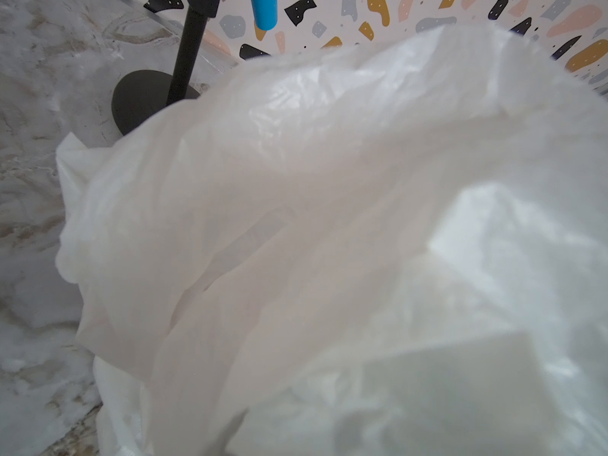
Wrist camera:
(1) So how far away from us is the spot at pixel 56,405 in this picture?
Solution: about 0.158 m
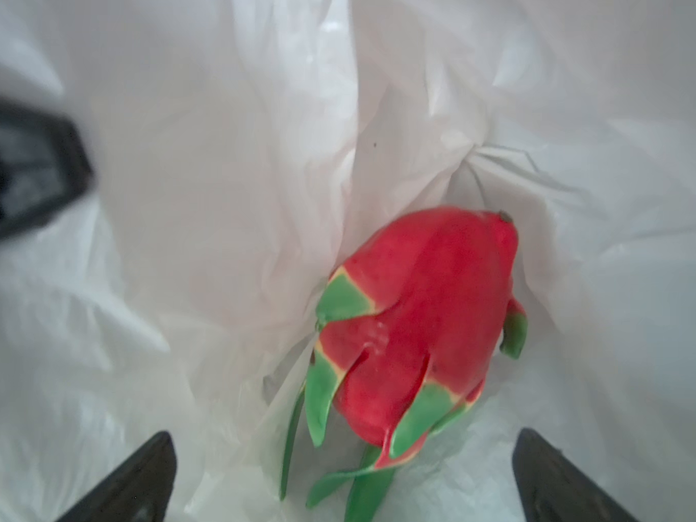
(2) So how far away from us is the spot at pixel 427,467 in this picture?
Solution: about 0.198 m
